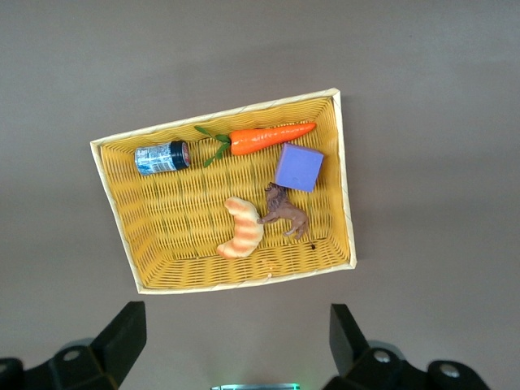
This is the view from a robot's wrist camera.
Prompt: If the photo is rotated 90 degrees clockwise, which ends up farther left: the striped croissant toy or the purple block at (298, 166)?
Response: the striped croissant toy

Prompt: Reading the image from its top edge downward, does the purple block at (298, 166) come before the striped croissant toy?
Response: yes

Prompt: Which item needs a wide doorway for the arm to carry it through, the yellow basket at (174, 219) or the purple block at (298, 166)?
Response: the yellow basket

